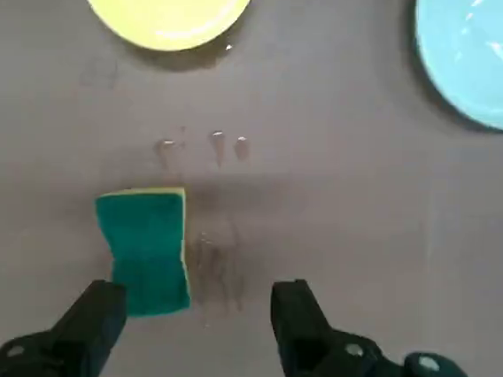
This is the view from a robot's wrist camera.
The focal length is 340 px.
I'm curious how long the sponge is. Don't use digits.

One hundred millimetres.

Determine the physical width of the sponge. Don't use digits.

Fifty-six millimetres.

